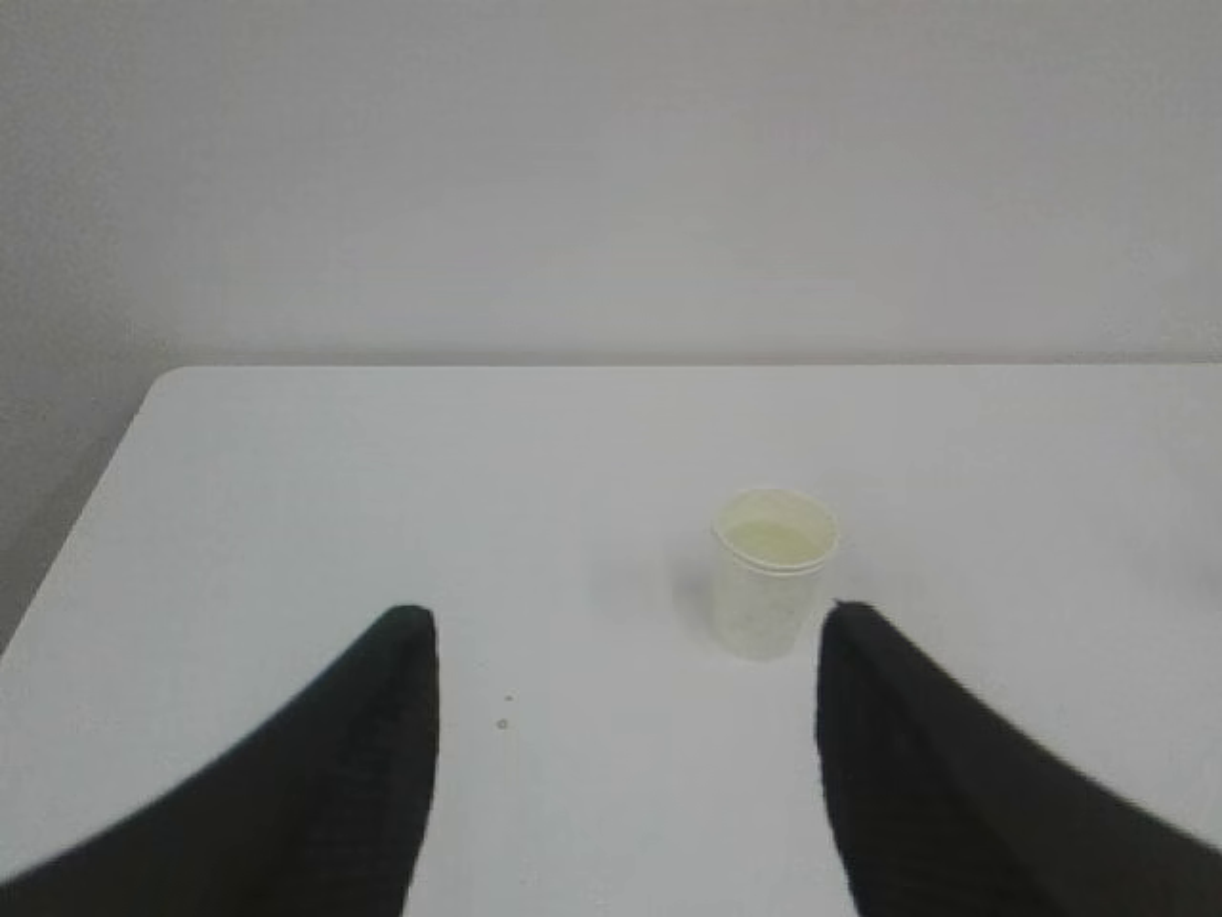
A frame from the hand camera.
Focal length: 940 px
(1) how wide would u say the cup is
Solution: Around 2.5 inches
(2) How long is the cup please?
Solution: Around 3.9 inches
(3) Let me know the depth of the cup.
Solution: Around 23.2 inches
